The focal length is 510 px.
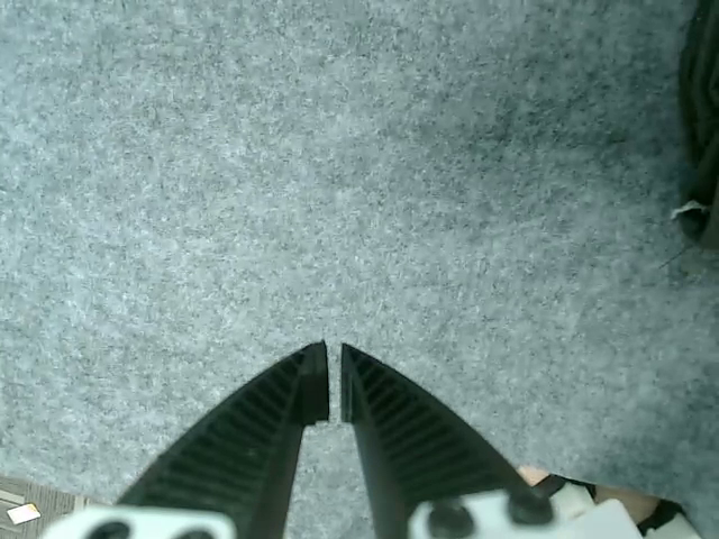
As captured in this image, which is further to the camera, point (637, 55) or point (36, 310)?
point (36, 310)

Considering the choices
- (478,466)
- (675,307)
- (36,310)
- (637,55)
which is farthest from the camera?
(36,310)

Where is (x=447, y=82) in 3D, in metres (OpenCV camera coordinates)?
(0.035, -0.074, 0.200)

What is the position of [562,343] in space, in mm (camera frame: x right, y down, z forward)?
(90, 32, 224)

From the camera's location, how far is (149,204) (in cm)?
22.5

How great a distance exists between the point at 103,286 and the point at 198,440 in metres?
0.170

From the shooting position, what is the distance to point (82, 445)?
26.3 centimetres

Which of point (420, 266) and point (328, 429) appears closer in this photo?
point (420, 266)

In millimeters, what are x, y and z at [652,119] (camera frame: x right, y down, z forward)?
(114, -58, 197)

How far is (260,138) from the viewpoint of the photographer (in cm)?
21.3

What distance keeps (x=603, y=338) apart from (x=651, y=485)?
74 mm

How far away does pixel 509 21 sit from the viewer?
192mm

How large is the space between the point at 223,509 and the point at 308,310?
154mm

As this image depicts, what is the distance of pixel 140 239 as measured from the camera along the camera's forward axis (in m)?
0.230

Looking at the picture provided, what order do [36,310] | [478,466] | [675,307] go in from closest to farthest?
1. [478,466]
2. [675,307]
3. [36,310]

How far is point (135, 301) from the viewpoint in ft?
0.783

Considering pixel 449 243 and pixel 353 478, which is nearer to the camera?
pixel 449 243

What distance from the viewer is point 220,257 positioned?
0.751 feet

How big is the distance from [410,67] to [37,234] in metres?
0.182

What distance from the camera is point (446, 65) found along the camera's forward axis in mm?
198

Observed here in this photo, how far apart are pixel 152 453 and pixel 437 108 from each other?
218mm

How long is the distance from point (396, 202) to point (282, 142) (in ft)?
0.177

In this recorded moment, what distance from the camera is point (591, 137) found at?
7.89 inches
